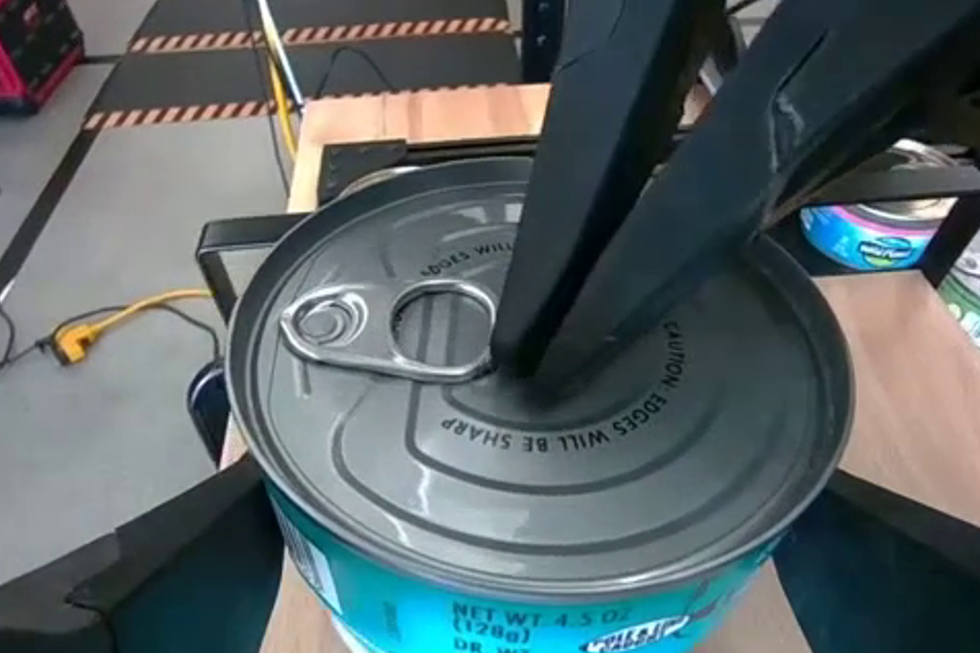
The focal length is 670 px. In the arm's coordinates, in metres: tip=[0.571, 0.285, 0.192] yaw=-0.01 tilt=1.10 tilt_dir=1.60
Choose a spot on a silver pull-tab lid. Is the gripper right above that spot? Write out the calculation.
Silver pull-tab lid: at (546, 398)
Where the gripper would land: (530, 477)
Gap right in the picture ≈ 0.001 m
Gap up in the picture ≈ -0.008 m, ignoring height (the point only appears above the landing spot because of the viewpoint)
Picture right, in the arm's axes = (cos(yaw), sin(yaw)) = (cos(-0.01), sin(-0.01)) = (1.000, -0.010)
Picture up, in the arm's axes = (-sin(yaw), cos(yaw)) = (0.010, 1.000)
Move = gap right * picture right + gap up * picture up = 0.001 * (1.000, -0.010) + (-0.008) * (0.010, 1.000) = (0.001, -0.008) m
Goal = tip + move = (0.571, 0.285) + (0.001, -0.008) = (0.572, 0.277) m
Length of the move = sqrt(0.001^2 + (-0.008)^2) = 0.008 m
Lined up (within 0.02 m)? 0.008 < 0.02, so yes
